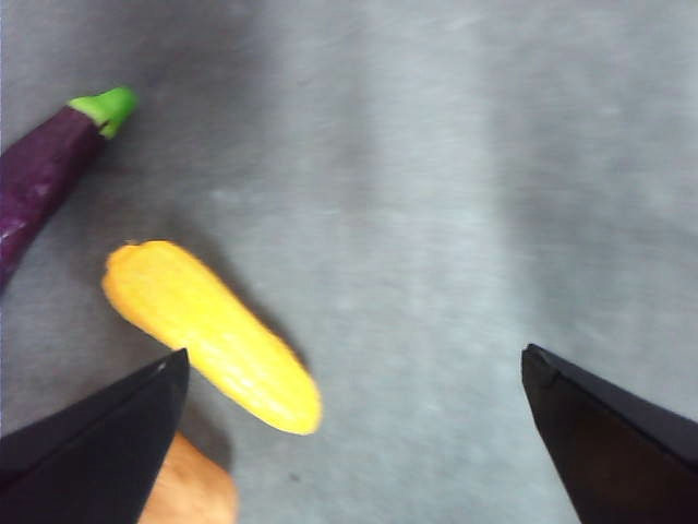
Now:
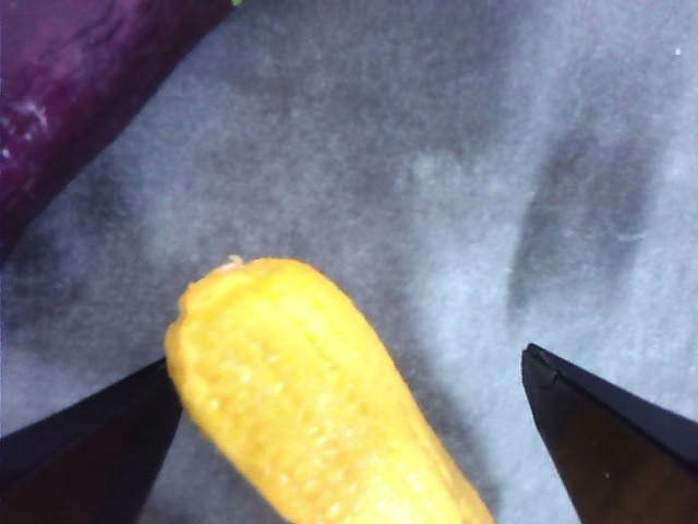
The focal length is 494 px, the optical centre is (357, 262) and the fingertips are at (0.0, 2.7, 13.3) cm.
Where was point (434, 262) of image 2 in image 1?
[234, 238]
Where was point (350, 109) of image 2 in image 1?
[174, 175]
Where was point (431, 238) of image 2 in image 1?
[229, 227]
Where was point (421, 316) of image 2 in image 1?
[236, 266]
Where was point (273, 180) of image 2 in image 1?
[142, 212]
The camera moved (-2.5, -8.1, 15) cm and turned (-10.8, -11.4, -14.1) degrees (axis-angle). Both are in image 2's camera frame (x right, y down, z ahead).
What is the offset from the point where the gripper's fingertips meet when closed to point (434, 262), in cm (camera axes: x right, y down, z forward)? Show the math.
Match in image 1: (234, 238)
Lens distortion: small
Corrected for the turn = (234, 238) rotated by (10.8, 11.4, 14.1) degrees = (353, 128)
Disparity in y = 128 - 262 = -134 px
Pixels from centre = 128 - 262 = -134 px
Depth = (focal length × move down - pixels from centre × move ahead) / disparity = (494 × (-8.1) - (-134) × 15) / (-134) = (-4001.4 - (-2010)) / (-134) = -1991.4 / (-134) = 14.9 cm
Right of the camera = (x - centre x) × depth / focal length = (434 - 357) × 14.9 / 494 = 2.3 cm
Down from the camera = (y - centre y) × depth / focal length = (262 - 262) × 14.9 / 494 = 0.0 cm
From the fingertips = (right, down, depth) - fingertips = (2.3, 0.0, 14.9) - (0.0, 2.7, 13.3) = (2.3, -2.7, 1.6) cm
Is that point where the fingertips would close? no
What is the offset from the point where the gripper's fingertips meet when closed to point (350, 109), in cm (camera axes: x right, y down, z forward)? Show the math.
Match in image 1: (174, 175)
Lens distortion: small
Corrected for the turn = (174, 175) rotated by (10.8, 11.4, 14.1) degrees = (309, 50)
Disparity in y = 50 - 109 = -59 px
Pixels from centre = 50 - 262 = -212 px
Depth = (focal length × move down - pixels from centre × move ahead) / disparity = (494 × (-8.1) - (-212) × 15) / (-59) = (-4001.4 - (-3180)) / (-59) = -821.4 / (-59) = 13.9 cm
Right of the camera = (x - centre x) × depth / focal length = (350 - 357) × 13.9 / 494 = -0.2 cm
Down from the camera = (y - centre y) × depth / focal length = (109 - 262) × 13.9 / 494 = -4.3 cm
From the fingertips = (right, down, depth) - fingertips = (-0.2, -4.3, 13.9) - (0.0, 2.7, 13.3) = (-0.2, -7.0, 0.6) cm
Is that point where the fingertips would close? no
